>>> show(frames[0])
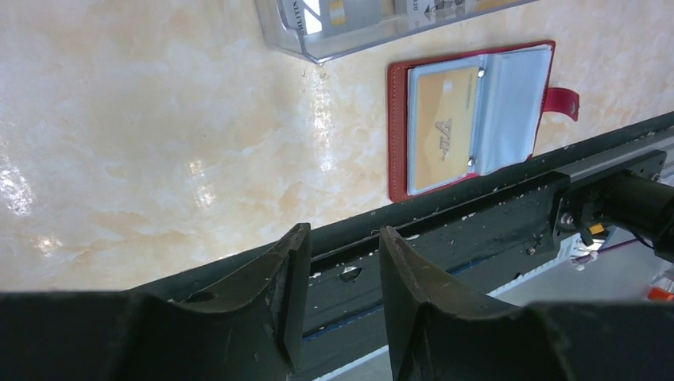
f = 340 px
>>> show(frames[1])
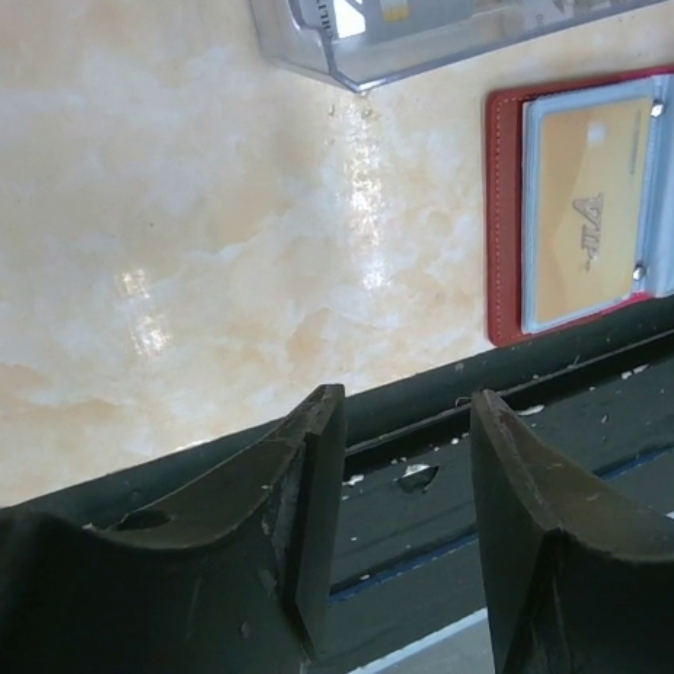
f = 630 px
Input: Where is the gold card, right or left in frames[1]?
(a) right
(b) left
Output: a
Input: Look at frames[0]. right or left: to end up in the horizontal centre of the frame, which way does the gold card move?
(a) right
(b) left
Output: b
